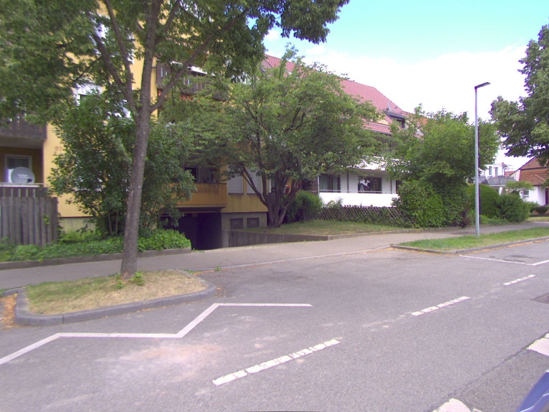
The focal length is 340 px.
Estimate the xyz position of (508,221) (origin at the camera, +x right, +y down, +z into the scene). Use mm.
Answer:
(14978, 944, 21389)

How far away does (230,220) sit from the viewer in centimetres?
1818

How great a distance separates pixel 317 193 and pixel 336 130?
8.60 m

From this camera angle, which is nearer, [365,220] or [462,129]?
[462,129]

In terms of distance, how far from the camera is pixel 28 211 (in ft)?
27.9

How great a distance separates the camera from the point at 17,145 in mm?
14398

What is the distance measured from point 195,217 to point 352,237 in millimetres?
10905

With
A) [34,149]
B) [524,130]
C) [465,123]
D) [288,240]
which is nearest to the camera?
[288,240]

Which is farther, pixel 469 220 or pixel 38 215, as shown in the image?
pixel 469 220

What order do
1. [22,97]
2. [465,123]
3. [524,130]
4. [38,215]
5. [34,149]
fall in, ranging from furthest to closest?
[524,130] > [465,123] > [34,149] > [38,215] > [22,97]

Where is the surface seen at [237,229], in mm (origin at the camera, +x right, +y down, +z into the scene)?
(-1801, 1130, 16995)

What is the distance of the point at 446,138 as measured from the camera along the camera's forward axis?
16232 mm

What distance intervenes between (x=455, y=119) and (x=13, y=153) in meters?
21.5

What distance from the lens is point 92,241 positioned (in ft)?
29.8

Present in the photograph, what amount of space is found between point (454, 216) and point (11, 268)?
60.0 feet

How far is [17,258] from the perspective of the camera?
760 cm

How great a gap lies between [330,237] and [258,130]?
4.62 metres

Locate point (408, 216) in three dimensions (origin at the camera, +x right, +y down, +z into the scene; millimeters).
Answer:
(6621, 509, 16656)

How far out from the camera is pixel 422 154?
56.5 feet

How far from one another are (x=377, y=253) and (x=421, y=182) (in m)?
8.48

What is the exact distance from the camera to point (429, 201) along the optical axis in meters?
16.3

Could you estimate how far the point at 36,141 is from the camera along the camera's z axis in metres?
13.6

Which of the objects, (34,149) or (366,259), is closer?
(366,259)
